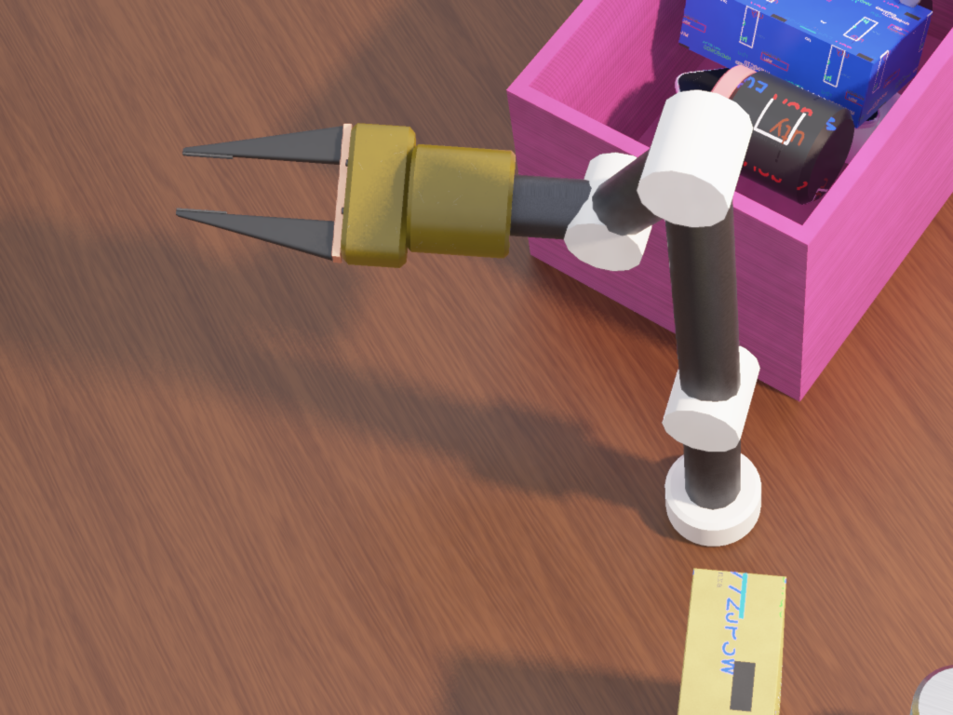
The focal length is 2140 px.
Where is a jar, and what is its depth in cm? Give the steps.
Location: (789, 134)
Endpoints: (752, 181), (797, 86)
Size in the image = sqrt((797 - 752)**2 + (181 - 86)**2) = 105 px
Actual size ~ 7.9 cm
Distance = focal length * actual size / size in the image = 2140 * 7.9 / 105 = 161.0 cm
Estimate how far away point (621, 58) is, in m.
1.710
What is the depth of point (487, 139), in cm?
184.5
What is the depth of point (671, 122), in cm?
125.2
